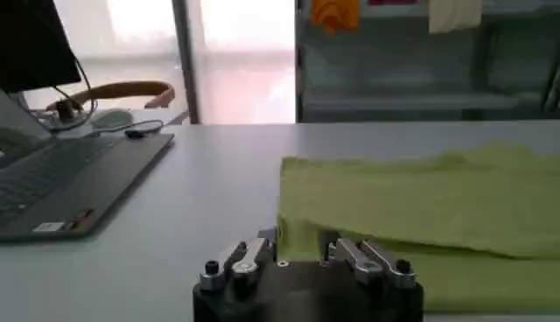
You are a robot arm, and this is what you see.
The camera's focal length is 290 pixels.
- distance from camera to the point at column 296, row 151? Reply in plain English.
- Estimated at 55.2 centimetres.
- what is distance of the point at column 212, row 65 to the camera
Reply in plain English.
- Estimated at 178.6 centimetres.
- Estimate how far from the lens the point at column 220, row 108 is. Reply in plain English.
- Looks like 189.1 centimetres.
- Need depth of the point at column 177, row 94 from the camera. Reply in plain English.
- Maybe 189.2 centimetres.
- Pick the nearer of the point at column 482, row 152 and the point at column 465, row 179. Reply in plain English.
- Looks like the point at column 465, row 179.
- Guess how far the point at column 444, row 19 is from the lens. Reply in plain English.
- Close to 109.3 centimetres.
